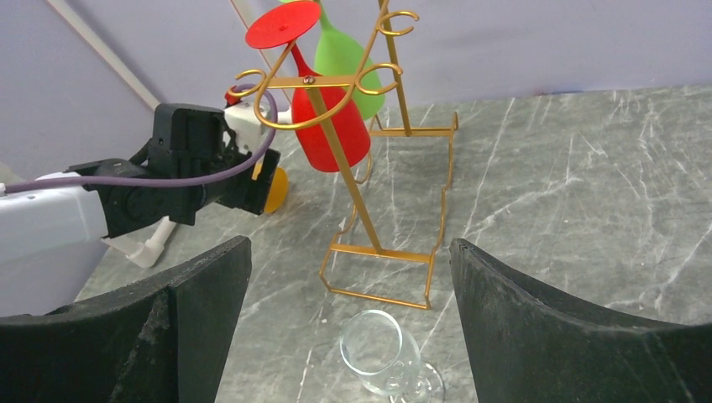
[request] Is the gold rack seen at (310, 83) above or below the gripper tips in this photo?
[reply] above
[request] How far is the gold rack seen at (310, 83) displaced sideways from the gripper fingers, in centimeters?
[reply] left: 3.6
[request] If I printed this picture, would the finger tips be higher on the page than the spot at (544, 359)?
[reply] yes
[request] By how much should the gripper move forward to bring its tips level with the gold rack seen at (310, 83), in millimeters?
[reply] 170
